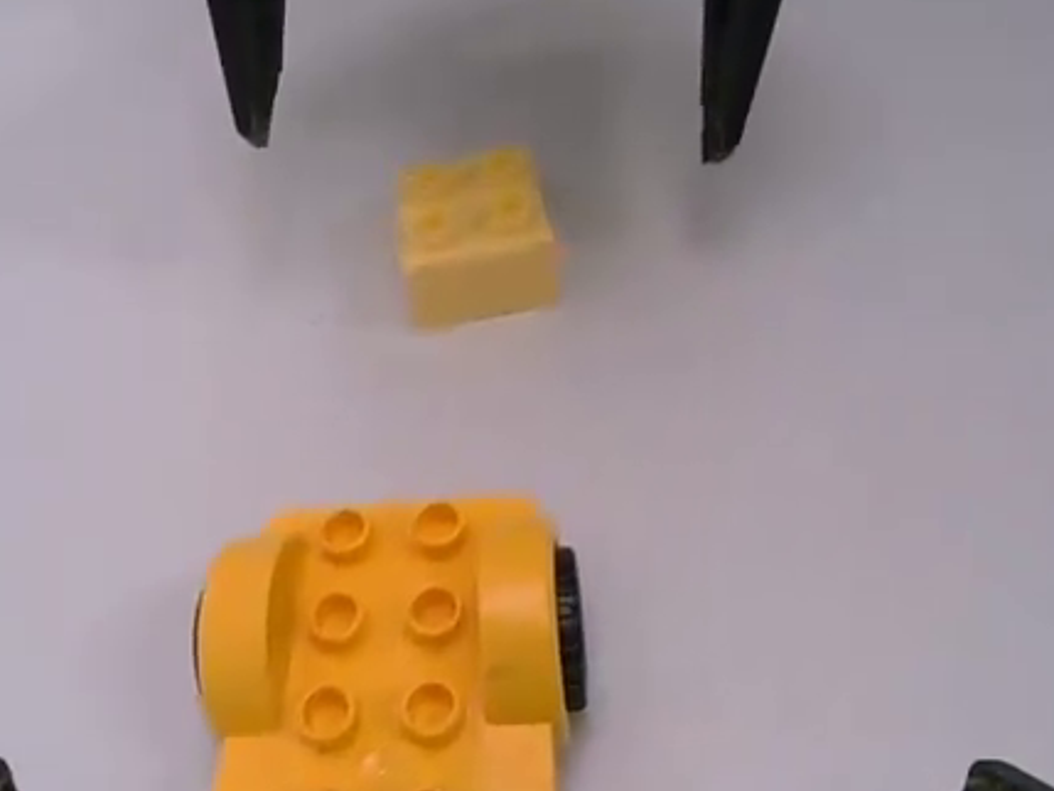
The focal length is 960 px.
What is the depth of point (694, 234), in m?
0.226
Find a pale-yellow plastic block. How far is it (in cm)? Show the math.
Location: (475, 239)
Endpoints: (460, 160), (493, 316)
Size in the image = sqrt((493 - 460)^2 + (316 - 160)^2) = 159 px
Real size: about 3.7 cm
Distance = focal length * real size / size in the image = 960 * 3.7 / 159 = 22.3 cm
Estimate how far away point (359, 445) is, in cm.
20.3
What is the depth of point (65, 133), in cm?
29.0
